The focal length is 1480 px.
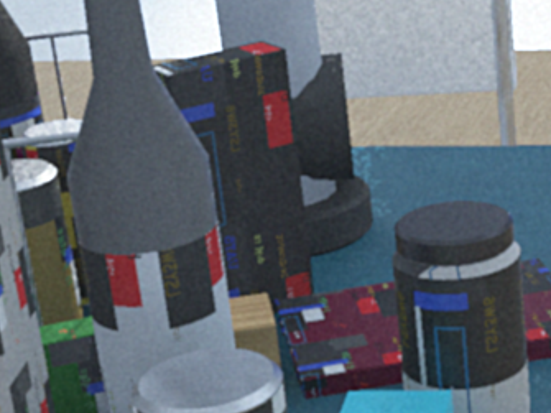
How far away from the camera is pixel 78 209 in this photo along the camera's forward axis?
31.18 inches

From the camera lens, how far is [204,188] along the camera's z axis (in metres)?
0.79

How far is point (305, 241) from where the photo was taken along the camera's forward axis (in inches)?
41.76

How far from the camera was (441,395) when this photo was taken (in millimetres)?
790

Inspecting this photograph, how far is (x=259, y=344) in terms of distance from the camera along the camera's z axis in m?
0.92

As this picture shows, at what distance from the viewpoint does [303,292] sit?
1071 mm

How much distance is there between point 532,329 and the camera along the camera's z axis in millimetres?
953

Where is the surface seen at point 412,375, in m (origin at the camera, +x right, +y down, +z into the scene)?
(0.075, 0.093, 0.813)

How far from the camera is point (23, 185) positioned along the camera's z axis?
3.347 ft

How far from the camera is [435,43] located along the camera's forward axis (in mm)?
2541
